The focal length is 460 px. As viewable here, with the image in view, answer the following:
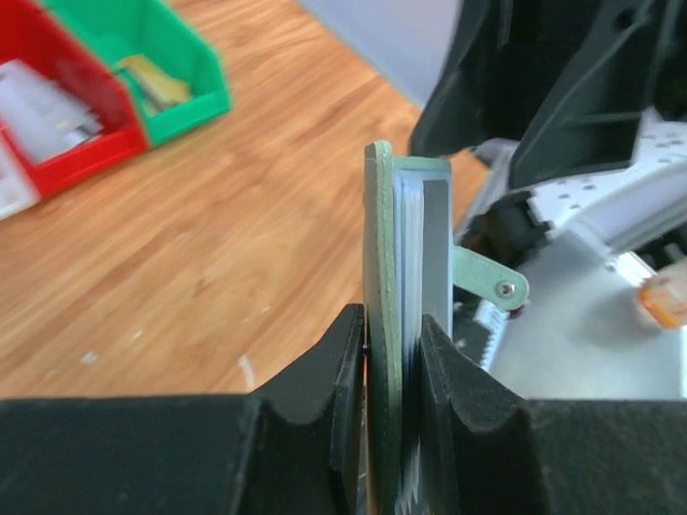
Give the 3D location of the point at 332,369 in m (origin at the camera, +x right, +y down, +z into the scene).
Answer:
(-0.002, 0.023, 0.094)

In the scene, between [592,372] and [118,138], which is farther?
[592,372]

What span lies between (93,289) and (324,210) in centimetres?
27.4

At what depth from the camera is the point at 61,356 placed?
16.51 inches

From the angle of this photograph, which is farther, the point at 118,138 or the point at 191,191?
the point at 191,191

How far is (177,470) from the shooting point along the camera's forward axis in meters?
0.032

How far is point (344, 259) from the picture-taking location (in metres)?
0.587

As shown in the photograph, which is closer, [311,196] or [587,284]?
[311,196]

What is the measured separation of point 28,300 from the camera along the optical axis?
0.430 m

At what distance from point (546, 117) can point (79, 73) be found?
48.8 cm

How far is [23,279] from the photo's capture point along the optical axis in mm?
436

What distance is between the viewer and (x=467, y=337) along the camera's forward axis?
24.03 inches

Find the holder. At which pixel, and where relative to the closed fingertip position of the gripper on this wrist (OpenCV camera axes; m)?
(386, 247), offset (-0.006, -0.023, -0.035)

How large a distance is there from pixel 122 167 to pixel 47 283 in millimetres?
148

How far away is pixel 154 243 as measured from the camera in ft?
1.637

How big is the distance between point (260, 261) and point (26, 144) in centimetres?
24.5

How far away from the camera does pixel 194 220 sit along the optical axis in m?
0.530

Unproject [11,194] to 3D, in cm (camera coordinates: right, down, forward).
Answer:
(-28.2, -5.4, 42.8)
